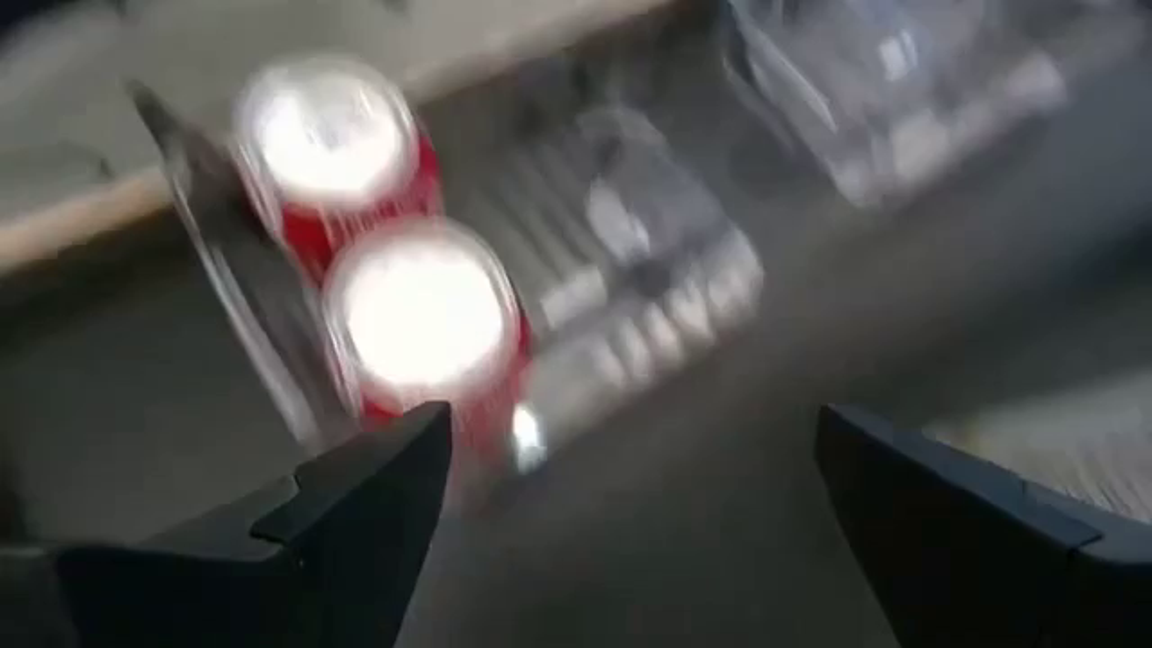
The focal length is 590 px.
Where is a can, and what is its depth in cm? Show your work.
Pixel: (333, 146)
Opposite edges: (252, 198), (410, 108)
Apparent span = sqrt((410 - 252)^2 + (198 - 108)^2) = 182 px
Actual span: about 5.9 cm
Depth = focal length * actual span / apparent span = 590 * 5.9 / 182 = 19.1 cm
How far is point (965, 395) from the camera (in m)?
0.335
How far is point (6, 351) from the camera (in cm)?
27.7
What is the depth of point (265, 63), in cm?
35.4
